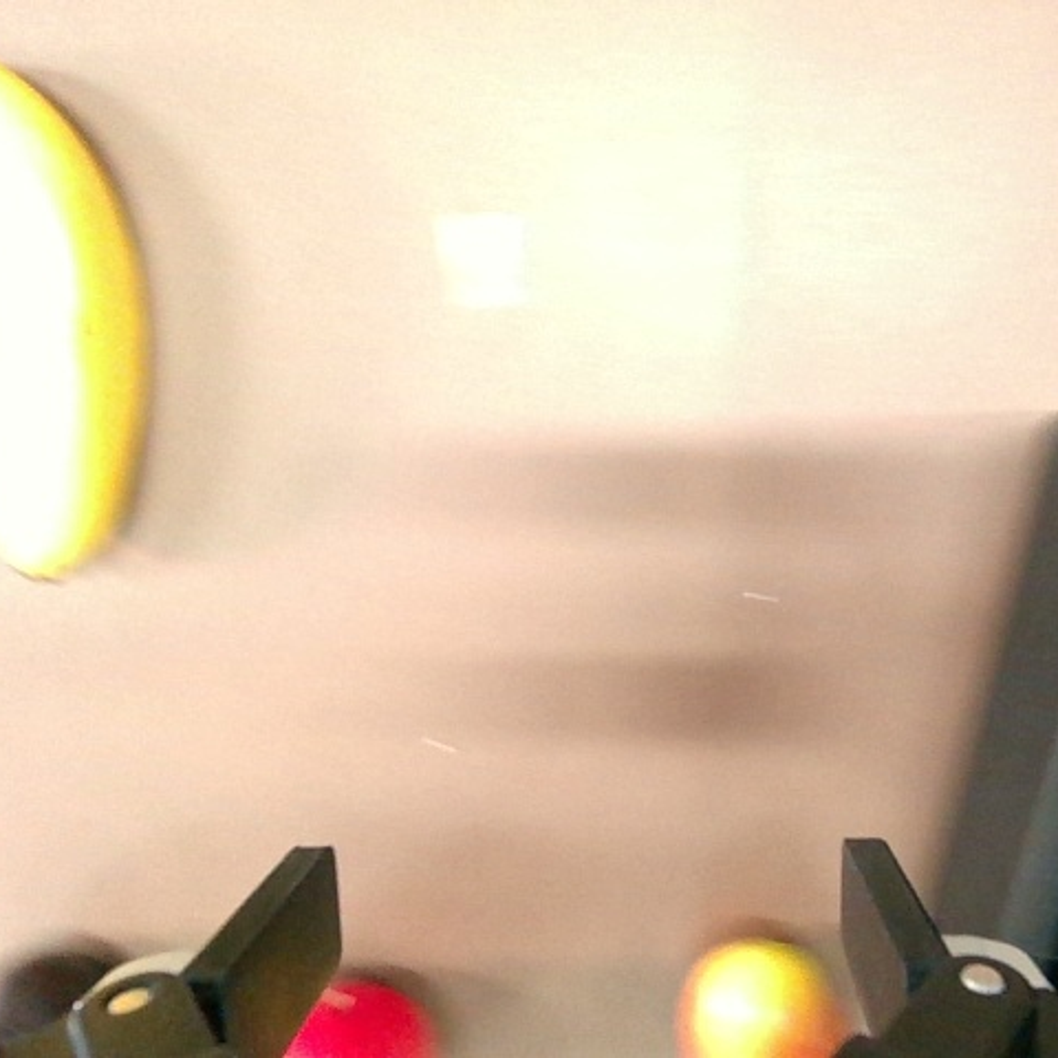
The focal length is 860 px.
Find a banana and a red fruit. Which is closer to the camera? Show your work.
Banana: pixel (51, 247), depth ≈ 29.5 cm
Red fruit: pixel (364, 1019), depth ≈ 34.6 cm
Depths: 29.5 < 34.6
Answer: banana
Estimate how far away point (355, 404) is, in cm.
32.4
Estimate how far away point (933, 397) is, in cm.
30.6
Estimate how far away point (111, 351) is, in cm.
30.9
